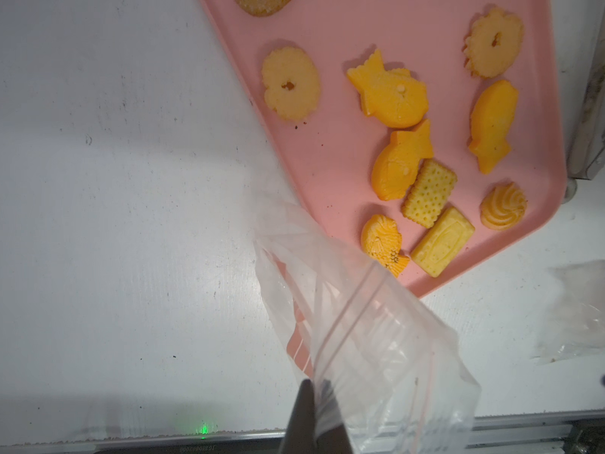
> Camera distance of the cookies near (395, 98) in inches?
Maybe 7.6 inches.
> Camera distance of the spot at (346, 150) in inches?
Maybe 8.2 inches.
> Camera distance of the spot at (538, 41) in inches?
Maybe 8.3 inches.
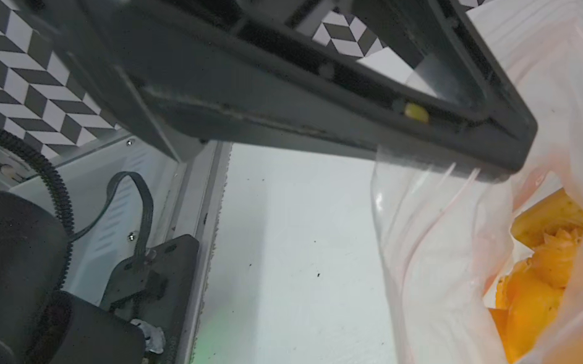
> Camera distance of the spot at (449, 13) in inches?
Maybe 3.6 inches.
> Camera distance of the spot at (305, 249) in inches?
Maybe 12.1 inches.
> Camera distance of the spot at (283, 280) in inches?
Maybe 11.8 inches.
